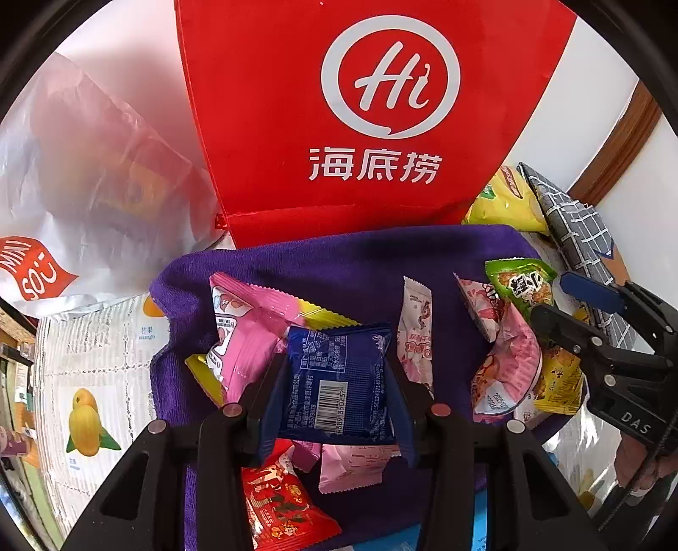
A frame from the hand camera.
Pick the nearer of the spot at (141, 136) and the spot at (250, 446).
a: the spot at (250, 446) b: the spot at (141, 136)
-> a
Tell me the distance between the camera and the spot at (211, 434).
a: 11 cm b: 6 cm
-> b
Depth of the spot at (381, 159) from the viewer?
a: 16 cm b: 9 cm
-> a
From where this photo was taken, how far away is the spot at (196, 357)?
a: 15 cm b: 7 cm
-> a
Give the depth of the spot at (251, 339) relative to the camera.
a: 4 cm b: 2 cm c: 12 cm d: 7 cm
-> c
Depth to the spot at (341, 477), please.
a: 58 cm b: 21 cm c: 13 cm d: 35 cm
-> c
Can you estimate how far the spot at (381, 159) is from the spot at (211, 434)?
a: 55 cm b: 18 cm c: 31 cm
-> b
